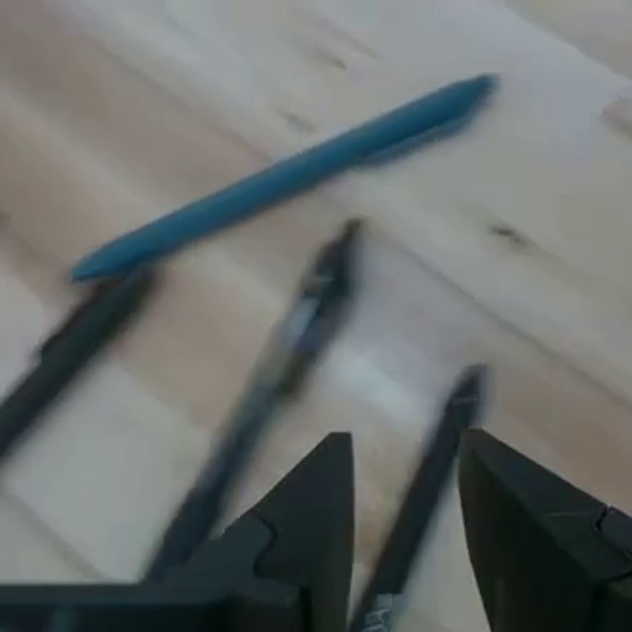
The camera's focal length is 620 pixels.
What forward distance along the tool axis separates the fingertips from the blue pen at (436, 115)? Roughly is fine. Approx. 11cm.
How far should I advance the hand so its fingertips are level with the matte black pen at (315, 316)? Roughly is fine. Approx. 7cm.
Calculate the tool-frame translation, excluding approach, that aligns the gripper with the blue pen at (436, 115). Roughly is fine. Right: 2cm, up: 6cm.
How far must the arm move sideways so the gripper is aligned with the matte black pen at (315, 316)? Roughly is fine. Left: 2cm.
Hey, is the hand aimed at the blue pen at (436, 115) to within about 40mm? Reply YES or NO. NO.
